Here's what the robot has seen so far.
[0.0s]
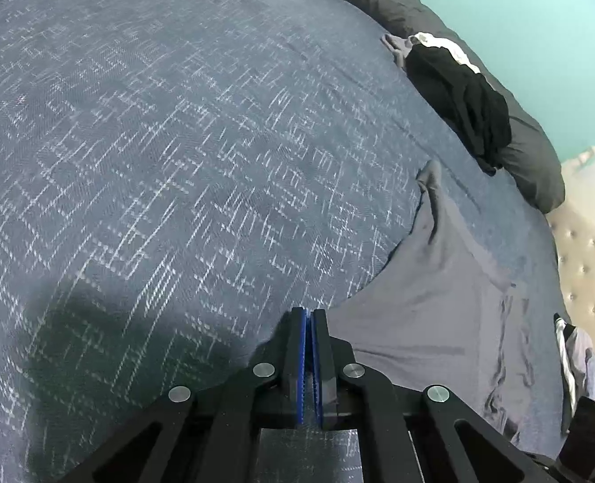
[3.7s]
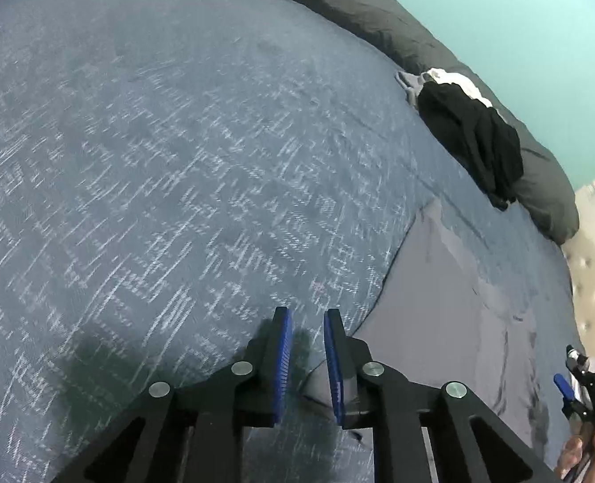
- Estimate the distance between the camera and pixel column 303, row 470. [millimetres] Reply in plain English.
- Looking through the camera, pixel column 303, row 470 is about 102 millimeters away.
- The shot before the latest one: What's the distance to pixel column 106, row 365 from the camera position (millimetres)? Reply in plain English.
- From the lens, pixel column 106, row 365 is about 66 millimeters away.
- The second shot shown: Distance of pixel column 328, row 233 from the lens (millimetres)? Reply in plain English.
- The distance between the camera and pixel column 328, row 233 comes out to 184 millimeters.
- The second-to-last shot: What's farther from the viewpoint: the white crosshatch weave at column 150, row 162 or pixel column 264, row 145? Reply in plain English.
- Of the two, the white crosshatch weave at column 150, row 162 and pixel column 264, row 145, the farther is pixel column 264, row 145.
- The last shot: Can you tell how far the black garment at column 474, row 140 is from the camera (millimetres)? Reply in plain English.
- The camera is separated from the black garment at column 474, row 140 by 498 millimeters.
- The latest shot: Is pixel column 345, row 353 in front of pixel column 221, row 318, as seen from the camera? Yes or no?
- Yes.
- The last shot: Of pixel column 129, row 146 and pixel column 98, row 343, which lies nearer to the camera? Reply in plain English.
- Of pixel column 129, row 146 and pixel column 98, row 343, the lower depth value goes to pixel column 98, row 343.
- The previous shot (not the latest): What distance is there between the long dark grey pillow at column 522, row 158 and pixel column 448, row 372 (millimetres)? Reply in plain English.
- Measured point to point, the long dark grey pillow at column 522, row 158 and pixel column 448, row 372 are 1040 millimeters apart.
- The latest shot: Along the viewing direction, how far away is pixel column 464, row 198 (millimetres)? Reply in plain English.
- Pixel column 464, row 198 has a depth from the camera of 401 millimeters.
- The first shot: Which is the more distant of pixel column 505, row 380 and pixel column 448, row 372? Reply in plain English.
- When pixel column 505, row 380 and pixel column 448, row 372 are compared by camera distance, the farther is pixel column 505, row 380.
